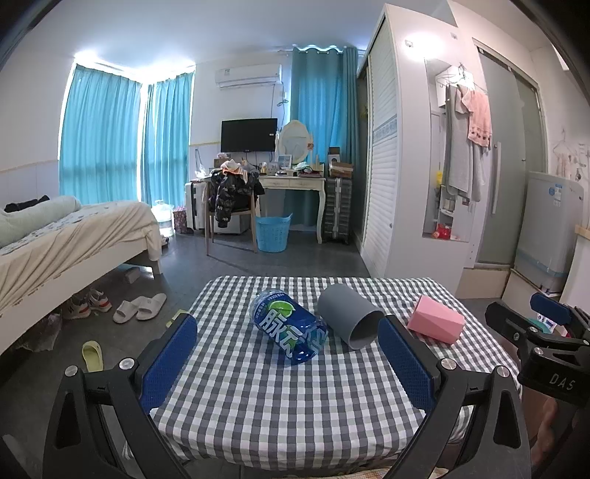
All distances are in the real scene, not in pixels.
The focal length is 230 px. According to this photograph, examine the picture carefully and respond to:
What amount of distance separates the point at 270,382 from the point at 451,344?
306mm

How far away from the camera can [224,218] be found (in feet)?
5.779

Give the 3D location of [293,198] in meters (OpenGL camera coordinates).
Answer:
(0.079, 0.669, -2.727)

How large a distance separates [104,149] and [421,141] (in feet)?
11.654

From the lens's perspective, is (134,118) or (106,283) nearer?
(106,283)

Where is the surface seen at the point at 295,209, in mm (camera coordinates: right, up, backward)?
(112, 540, -2779)

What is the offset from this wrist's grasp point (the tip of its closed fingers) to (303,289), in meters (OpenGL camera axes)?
(0.036, -0.045, -0.352)

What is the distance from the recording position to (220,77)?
7.336 ft

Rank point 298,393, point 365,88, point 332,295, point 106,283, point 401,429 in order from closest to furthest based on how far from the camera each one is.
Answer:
point 401,429, point 298,393, point 332,295, point 106,283, point 365,88

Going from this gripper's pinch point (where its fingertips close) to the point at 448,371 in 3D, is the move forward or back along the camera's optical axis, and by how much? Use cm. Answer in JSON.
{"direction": "back", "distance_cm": 7.2}

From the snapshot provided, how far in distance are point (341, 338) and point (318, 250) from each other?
1958mm

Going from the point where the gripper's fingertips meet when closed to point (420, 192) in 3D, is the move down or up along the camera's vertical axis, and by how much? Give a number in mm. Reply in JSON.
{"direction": "up", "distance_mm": 381}

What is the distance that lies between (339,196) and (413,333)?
2.112m

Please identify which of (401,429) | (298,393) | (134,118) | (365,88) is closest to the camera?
(401,429)

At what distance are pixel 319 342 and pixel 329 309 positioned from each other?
64 mm

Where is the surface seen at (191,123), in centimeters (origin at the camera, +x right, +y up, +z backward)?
(-135.4, 183.8, -265.8)

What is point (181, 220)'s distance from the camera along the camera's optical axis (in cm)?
272.7

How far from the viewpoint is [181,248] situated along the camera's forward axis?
222.0cm

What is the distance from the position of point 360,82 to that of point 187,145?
2.544 metres

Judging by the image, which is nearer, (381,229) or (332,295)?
(332,295)

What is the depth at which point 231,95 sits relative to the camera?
2438 mm

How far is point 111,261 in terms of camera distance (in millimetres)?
1092

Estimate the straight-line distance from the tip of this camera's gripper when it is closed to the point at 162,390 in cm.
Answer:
8.3

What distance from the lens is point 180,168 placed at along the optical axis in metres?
2.976

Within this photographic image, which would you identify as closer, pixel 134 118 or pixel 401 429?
pixel 401 429

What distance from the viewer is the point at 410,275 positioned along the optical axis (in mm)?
1270

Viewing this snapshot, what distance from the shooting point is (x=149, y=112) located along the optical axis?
8.786 ft
